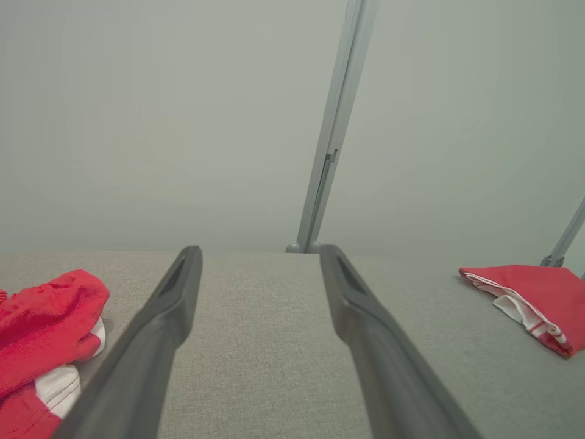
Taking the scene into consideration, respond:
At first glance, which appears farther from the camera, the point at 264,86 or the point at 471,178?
the point at 471,178

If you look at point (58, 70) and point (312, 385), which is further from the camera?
point (58, 70)

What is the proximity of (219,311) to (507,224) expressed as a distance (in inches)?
41.46

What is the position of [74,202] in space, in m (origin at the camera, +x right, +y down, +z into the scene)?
(-0.478, -0.036, 0.620)

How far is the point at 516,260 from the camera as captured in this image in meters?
1.12

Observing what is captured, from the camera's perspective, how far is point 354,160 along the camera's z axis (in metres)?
0.81

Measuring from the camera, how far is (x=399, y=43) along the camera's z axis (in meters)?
0.71

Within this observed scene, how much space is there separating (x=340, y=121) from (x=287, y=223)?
29.1 cm

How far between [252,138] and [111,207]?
1.164ft

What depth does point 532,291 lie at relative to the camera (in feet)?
1.58

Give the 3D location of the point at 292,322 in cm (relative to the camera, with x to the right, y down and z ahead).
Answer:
(0.0, 11.5, 34.2)

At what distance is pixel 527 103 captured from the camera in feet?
2.84

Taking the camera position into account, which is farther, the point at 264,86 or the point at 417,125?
the point at 417,125

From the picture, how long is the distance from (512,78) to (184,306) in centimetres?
104.0

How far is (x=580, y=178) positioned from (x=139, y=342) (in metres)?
1.38

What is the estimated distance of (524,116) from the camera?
34.67 inches

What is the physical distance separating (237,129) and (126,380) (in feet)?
2.17

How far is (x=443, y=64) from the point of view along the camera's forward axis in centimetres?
75.9

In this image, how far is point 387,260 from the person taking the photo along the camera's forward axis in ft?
1.82

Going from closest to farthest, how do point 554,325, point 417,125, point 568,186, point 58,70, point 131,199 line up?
point 554,325, point 58,70, point 131,199, point 417,125, point 568,186

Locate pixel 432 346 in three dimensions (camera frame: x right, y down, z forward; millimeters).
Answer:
(156, 141, 353)

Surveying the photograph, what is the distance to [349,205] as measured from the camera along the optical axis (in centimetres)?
86.5

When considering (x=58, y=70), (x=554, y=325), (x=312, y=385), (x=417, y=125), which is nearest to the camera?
(x=312, y=385)
